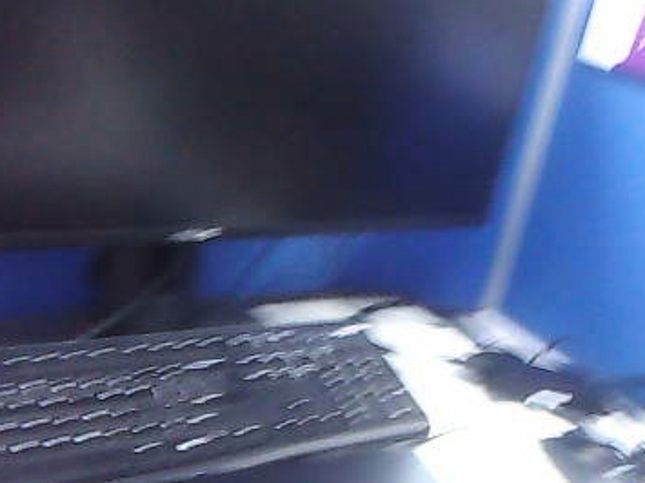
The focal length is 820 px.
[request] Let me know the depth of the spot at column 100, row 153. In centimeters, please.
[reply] 57.4
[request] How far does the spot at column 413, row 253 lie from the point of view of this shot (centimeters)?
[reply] 97.9
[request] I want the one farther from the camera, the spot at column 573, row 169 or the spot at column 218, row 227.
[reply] spot at column 573, row 169
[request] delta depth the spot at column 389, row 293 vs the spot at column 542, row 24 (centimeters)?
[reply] 25.3
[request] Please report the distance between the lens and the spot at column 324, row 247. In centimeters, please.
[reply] 90.0
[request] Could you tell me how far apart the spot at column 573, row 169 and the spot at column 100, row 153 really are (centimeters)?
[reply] 58.7
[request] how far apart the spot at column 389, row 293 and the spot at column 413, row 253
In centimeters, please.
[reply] 5.6
